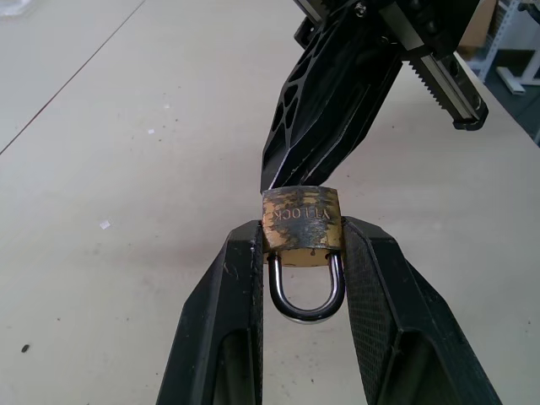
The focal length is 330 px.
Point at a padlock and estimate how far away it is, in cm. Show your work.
Location: (300, 214)
Opposite edges: (300, 187), (307, 322)
Span in pixels = √((307 − 300)² + (322 − 187)²) = 135 px
Real span ≈ 3.7 cm
Distance = focal length × real span ÷ span in pixels = 330 × 3.7 ÷ 135 = 9.0 cm
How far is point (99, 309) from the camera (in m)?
0.156
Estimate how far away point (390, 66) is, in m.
0.118
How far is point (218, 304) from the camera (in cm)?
6.3
